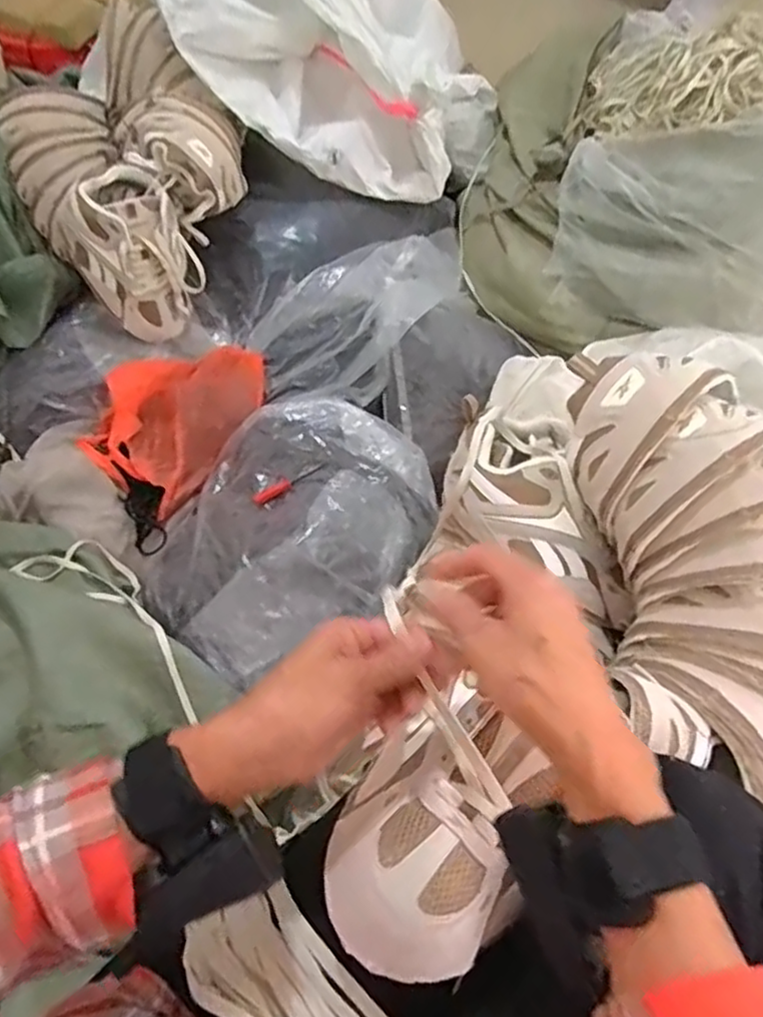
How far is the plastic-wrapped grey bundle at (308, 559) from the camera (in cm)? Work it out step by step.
Endpoints: (377, 417), (210, 666)
True size ≈ 36.2 cm
Apparent size = √((377 − 210)² + (666 − 417)²) = 300 px
Focal length ≈ 660 px
Distance from the camera = focal length × true size / apparent size = 660 × 36.2 / 300 = 79.6 cm
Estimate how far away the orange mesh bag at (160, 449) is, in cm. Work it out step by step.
Endpoints: (265, 363), (137, 540)
True size ≈ 30.1 cm
Apparent size = √((265 − 137)² + (540 − 363)²) = 218 px
Distance from the camera = focal length × true size / apparent size = 660 × 30.1 / 218 = 91.1 cm
